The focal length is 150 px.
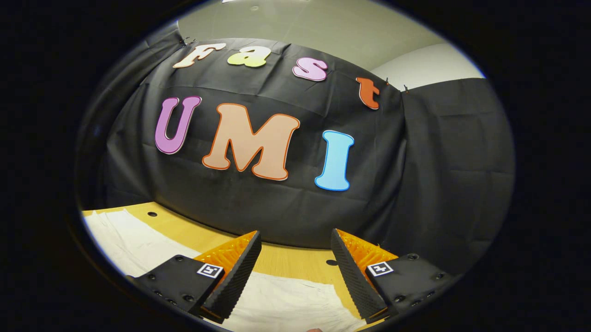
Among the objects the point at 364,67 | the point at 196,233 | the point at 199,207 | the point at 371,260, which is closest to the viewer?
the point at 371,260

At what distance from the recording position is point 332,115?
2.152ft

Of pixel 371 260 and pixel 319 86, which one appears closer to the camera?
pixel 371 260

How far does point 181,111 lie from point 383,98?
47.37 inches

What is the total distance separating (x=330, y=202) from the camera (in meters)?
0.620

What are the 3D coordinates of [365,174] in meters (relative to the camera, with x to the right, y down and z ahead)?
(0.350, 0.025, 0.682)

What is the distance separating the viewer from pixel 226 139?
0.533 metres

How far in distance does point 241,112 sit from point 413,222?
3.650 ft

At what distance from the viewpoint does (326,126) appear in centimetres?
64.9

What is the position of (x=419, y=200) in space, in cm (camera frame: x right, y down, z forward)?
(72.7, 20.8, 62.2)

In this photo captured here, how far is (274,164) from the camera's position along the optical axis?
57.7 centimetres

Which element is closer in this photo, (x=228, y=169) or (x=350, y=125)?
(x=228, y=169)

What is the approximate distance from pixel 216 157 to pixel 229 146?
0.071 meters

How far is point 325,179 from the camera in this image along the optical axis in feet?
2.045

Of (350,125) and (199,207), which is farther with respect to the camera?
(350,125)

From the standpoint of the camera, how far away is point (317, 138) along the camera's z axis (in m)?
0.633

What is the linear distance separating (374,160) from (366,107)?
355 mm

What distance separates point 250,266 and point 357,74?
1115 mm

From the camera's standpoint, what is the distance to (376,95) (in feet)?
2.508

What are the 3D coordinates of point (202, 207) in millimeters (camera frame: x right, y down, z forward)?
(-421, 196, 553)

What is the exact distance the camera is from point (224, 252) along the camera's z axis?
0.094 meters

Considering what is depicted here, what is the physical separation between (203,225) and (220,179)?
0.918ft

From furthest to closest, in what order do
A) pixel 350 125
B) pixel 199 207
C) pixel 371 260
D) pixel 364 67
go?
pixel 364 67
pixel 350 125
pixel 199 207
pixel 371 260
